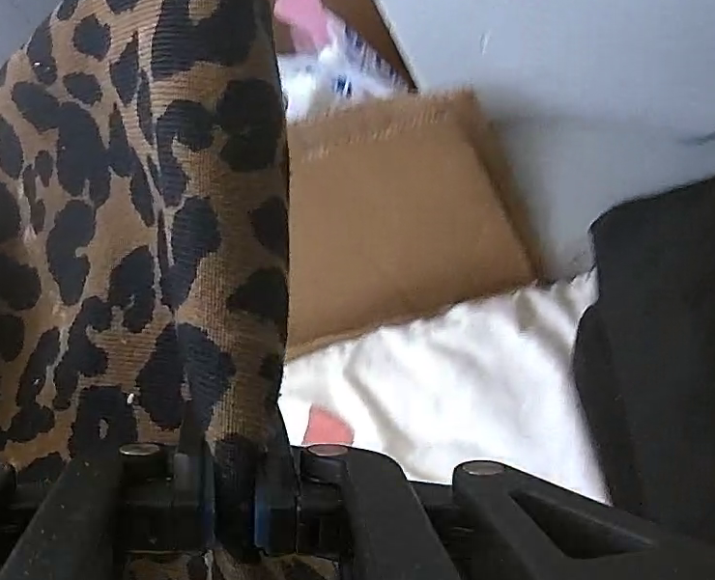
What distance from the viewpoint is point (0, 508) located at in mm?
75

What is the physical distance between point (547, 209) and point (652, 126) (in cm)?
10.3

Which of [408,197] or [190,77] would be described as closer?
[190,77]

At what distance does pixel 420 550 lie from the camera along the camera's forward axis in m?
0.07

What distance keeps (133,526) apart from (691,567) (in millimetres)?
68

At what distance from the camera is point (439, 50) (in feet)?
1.41

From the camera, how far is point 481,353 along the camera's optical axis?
52.2 centimetres

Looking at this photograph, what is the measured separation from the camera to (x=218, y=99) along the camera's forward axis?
0.10m

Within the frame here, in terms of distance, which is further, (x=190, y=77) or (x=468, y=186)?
(x=468, y=186)

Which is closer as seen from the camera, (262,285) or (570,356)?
(262,285)

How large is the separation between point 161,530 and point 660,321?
43.1 cm

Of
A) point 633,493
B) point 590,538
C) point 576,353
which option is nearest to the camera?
point 590,538

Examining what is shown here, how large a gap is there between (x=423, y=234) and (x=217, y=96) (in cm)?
41.6

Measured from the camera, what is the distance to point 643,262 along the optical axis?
0.48 m

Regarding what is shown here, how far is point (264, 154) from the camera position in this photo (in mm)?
104

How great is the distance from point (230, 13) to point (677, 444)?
400 mm

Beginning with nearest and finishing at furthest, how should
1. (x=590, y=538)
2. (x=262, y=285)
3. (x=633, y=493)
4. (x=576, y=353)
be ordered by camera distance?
1. (x=590, y=538)
2. (x=262, y=285)
3. (x=633, y=493)
4. (x=576, y=353)

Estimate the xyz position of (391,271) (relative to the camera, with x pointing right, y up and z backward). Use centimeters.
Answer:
(2.6, 1.4, -54.7)

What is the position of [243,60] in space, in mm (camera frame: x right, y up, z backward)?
(-17, 34, -102)

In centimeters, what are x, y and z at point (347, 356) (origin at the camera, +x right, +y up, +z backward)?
(-0.8, -5.5, -59.0)

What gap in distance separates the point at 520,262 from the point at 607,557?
1.590 ft

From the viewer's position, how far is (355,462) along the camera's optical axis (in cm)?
9.6

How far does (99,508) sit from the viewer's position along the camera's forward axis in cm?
7.6
